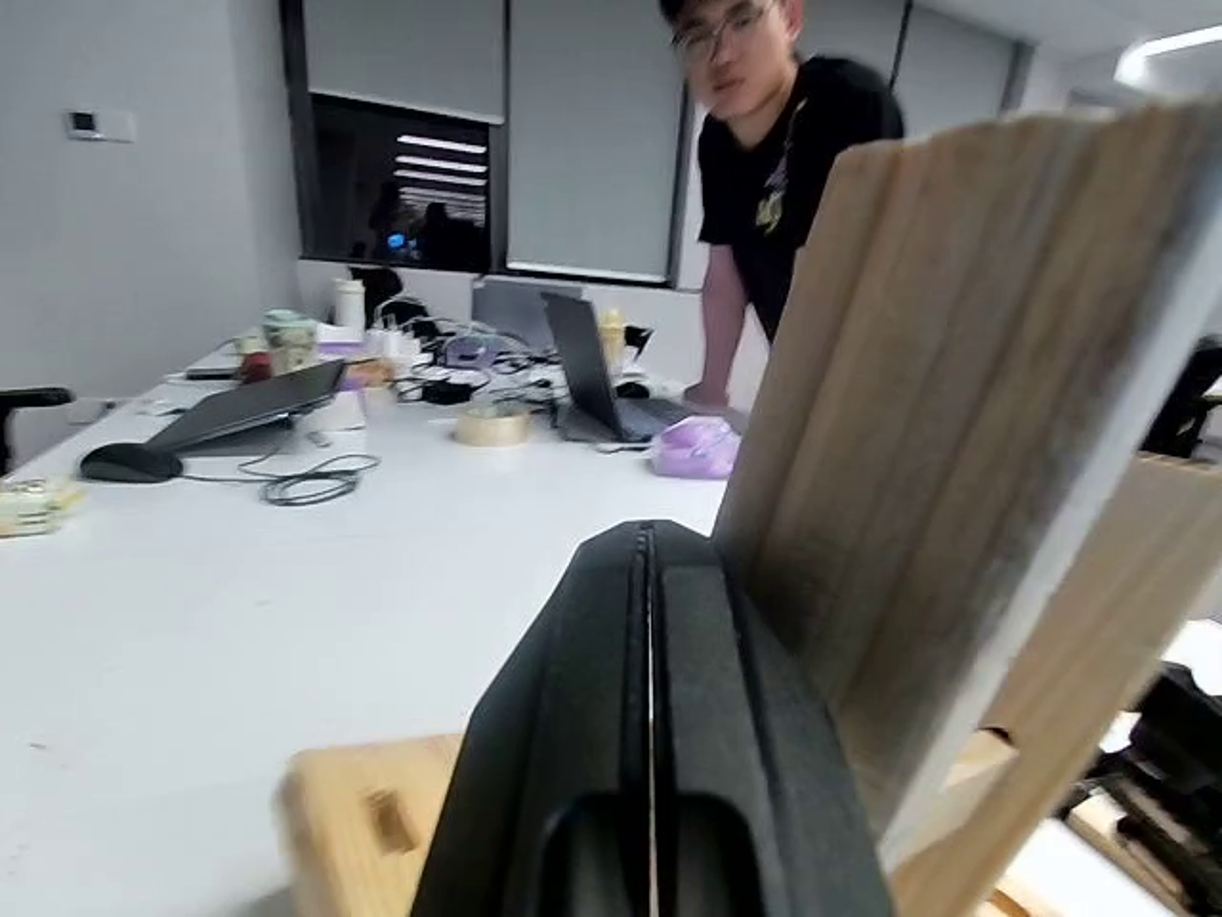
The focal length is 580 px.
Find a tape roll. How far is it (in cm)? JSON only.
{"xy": [485, 425], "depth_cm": 88.8}
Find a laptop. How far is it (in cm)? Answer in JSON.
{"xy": [587, 367], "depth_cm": 103.9}
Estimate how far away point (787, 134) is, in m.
0.952
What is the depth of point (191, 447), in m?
0.759
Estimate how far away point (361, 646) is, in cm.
41.3
